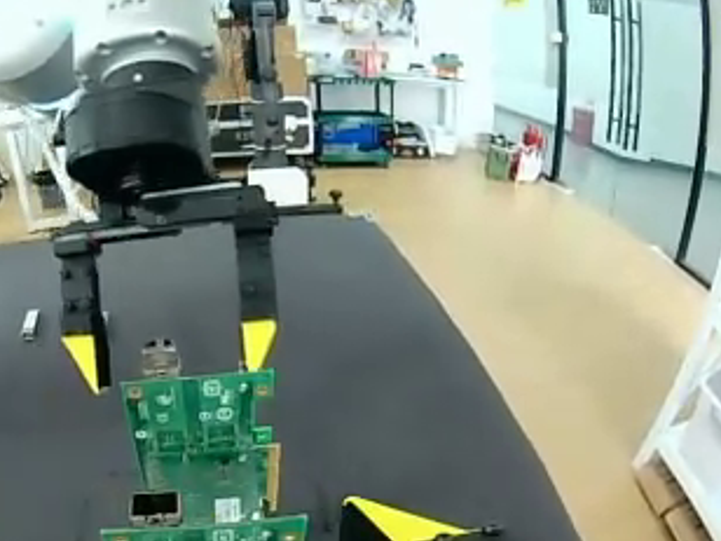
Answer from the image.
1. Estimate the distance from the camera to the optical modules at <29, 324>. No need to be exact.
0.4 metres
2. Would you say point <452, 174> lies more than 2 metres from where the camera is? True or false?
true
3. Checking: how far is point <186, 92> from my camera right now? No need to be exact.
0.2 metres
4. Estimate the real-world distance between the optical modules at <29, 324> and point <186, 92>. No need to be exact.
0.4 metres
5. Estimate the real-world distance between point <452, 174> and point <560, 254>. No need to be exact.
1.4 metres
